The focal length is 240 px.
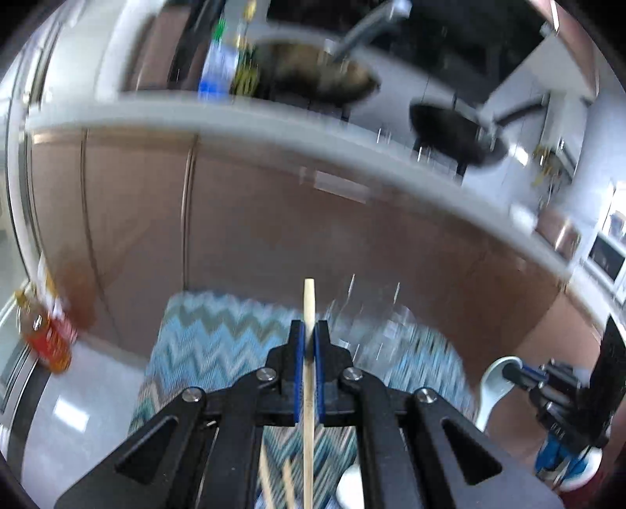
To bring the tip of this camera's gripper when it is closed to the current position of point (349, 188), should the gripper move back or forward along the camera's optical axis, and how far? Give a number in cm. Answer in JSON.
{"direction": "forward", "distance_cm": 19.7}

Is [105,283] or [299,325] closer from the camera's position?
[299,325]

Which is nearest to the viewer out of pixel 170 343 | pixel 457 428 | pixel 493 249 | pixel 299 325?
pixel 457 428

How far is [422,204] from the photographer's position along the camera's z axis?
13.44 inches

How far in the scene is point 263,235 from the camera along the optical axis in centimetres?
36.7

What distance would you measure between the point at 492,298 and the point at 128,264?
0.843 meters

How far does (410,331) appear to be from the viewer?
0.485 m

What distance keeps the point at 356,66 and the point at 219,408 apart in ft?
1.746

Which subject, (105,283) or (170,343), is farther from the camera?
(105,283)

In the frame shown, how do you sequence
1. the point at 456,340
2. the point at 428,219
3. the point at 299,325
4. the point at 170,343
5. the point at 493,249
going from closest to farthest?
the point at 299,325 → the point at 170,343 → the point at 428,219 → the point at 493,249 → the point at 456,340

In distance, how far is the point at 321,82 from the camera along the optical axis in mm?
397

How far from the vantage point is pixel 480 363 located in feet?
2.223

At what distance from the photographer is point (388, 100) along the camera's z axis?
27.60 inches

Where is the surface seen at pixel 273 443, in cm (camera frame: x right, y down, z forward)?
(-4.7, 23.4, 24.7)

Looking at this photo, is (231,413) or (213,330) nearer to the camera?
(231,413)

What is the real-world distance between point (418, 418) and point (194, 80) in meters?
0.517

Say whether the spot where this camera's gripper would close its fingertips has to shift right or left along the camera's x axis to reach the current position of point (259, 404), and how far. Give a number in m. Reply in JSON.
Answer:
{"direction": "left", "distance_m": 0.017}

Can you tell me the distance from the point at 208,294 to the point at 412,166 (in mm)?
413

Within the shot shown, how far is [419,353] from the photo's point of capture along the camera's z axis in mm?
440

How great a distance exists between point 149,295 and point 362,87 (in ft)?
2.137

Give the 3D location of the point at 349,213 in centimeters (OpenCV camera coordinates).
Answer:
(6.0, -7.4, 35.1)

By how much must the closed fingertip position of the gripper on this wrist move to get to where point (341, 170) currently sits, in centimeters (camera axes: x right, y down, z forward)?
(4.4, -16.3, 18.3)

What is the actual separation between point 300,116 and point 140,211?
0.300 m

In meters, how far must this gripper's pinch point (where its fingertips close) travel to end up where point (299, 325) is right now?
0.011

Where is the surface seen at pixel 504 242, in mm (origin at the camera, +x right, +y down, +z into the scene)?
(411, -44, 385)

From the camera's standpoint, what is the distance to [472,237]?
1.232 ft

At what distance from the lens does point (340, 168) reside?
311mm
